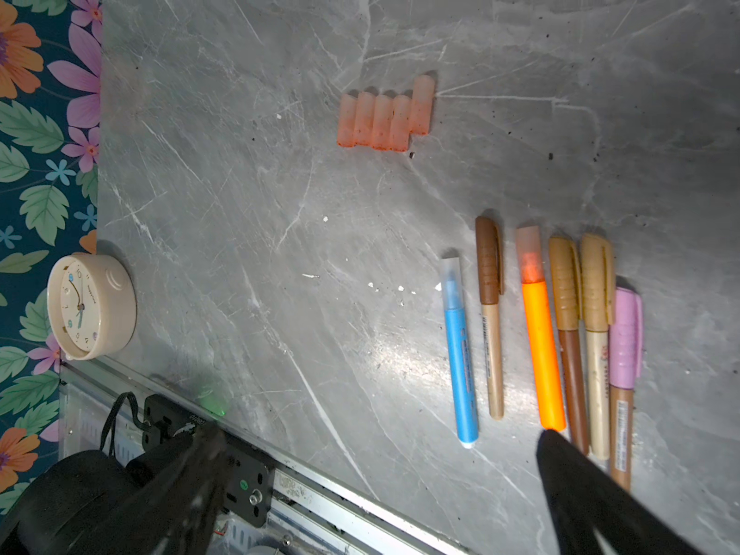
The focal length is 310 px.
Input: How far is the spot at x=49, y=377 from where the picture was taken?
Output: Roughly 47.8 cm.
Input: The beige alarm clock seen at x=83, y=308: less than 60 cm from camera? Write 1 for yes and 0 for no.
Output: 1
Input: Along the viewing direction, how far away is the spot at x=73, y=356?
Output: Roughly 39.9 cm.
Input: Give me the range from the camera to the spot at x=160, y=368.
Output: Roughly 39.3 cm.
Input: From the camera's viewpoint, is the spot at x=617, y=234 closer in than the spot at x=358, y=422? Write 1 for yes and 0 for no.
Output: 1
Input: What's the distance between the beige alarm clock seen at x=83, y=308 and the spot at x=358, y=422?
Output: Roughly 36.9 cm.
